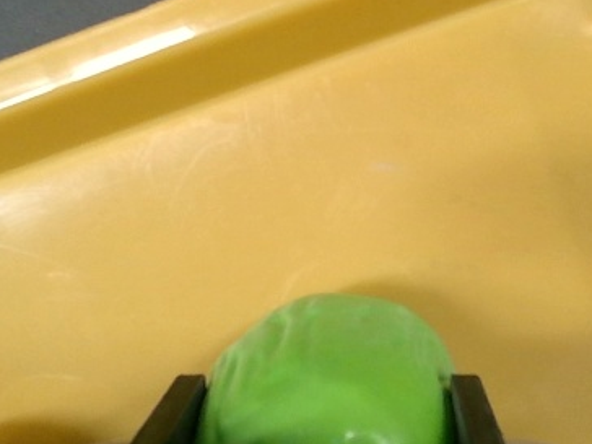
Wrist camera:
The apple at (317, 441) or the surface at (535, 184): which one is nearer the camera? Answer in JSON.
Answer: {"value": "apple at (317, 441)"}
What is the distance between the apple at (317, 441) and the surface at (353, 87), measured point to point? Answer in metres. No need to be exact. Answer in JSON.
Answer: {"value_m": 0.11}
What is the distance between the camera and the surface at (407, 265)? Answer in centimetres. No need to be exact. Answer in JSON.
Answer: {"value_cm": 19}
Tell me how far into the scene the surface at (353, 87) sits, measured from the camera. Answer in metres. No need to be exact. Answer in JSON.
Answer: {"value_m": 0.19}
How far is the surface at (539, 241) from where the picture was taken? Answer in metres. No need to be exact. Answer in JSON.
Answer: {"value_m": 0.19}
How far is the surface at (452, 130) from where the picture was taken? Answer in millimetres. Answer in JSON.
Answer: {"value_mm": 185}
